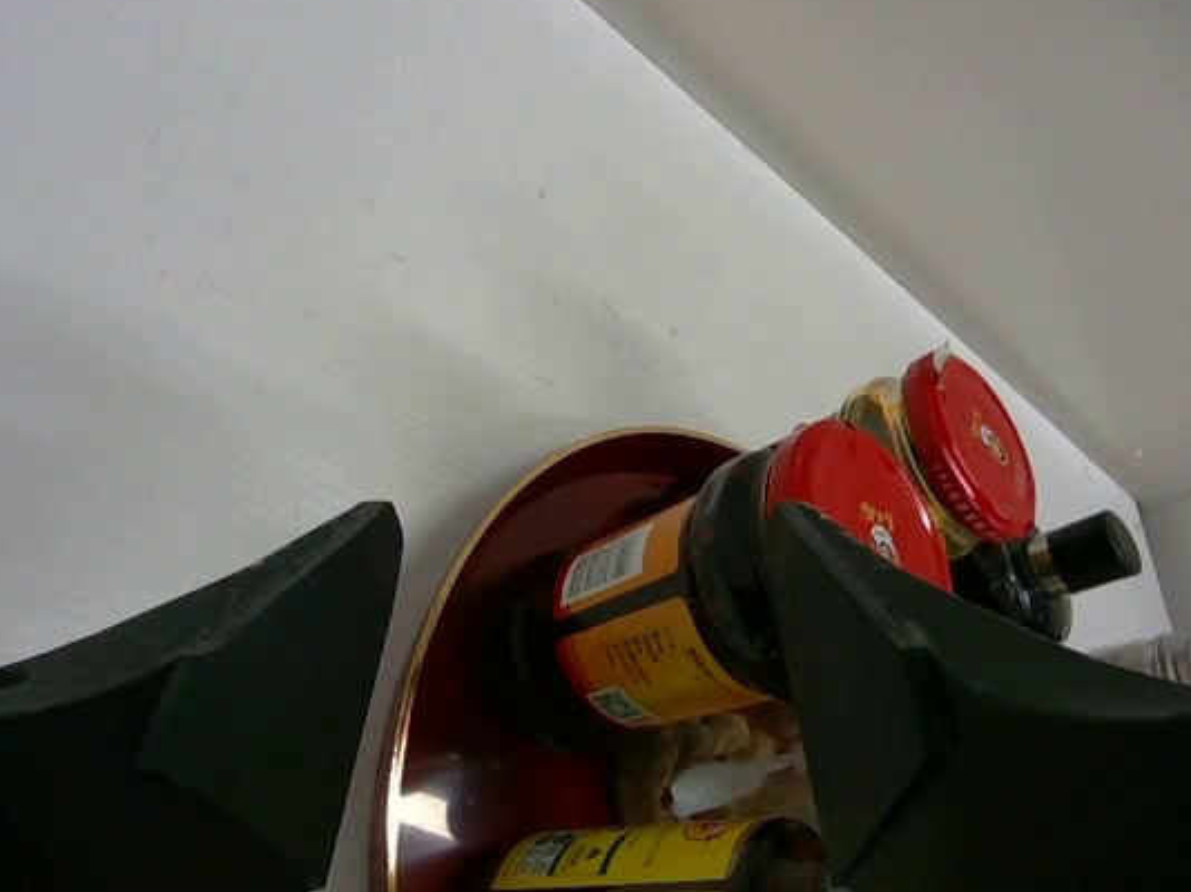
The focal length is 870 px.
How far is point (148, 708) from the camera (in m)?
0.07
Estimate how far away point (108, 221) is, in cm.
25.7
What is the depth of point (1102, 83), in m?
0.54
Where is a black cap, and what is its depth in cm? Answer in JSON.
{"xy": [1093, 551], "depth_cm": 30.4}
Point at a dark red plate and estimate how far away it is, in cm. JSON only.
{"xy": [462, 786], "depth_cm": 25.3}
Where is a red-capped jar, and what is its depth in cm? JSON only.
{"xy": [940, 418], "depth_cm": 26.2}
